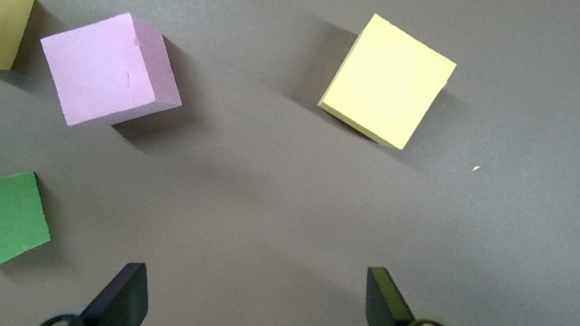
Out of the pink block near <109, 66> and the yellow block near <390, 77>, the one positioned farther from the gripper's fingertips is the pink block.
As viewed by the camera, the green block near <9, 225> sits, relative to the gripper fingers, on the left.
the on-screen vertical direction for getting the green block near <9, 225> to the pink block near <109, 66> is up
